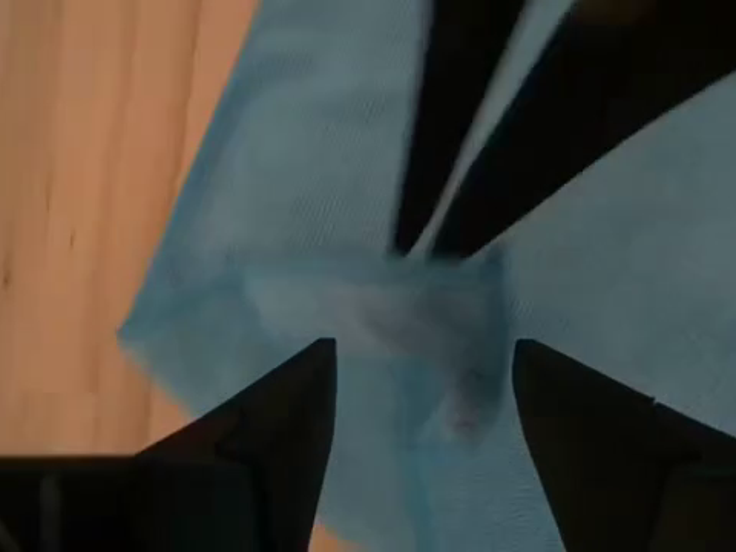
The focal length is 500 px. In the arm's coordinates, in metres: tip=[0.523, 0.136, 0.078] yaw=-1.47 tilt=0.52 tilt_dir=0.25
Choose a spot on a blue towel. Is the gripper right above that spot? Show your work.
Blue towel: pixel (687, 270)
Spot straight below the gripper: (436, 365)
Error right in the picture: about 0.094 m
Error up in the picture: about 0.034 m
Picture right, in the arm's axes = (cos(yaw), sin(yaw)) = (cos(-1.47), sin(-1.47)) = (0.101, -0.995)
Picture up, in the arm's axes = (-sin(yaw), cos(yaw)) = (0.995, 0.101)
Move = error right * picture right + error up * picture up = 0.094 * (0.101, -0.995) + 0.034 * (0.995, 0.101) = (0.043, -0.090) m
Target = tip + move = (0.523, 0.136) + (0.043, -0.090) = (0.566, 0.046) m
Distance to move = sqrt(0.043^2 + (-0.090)^2) = 0.100 m
Lined up (within 0.02 m)? 0.100 >= 0.02, so no
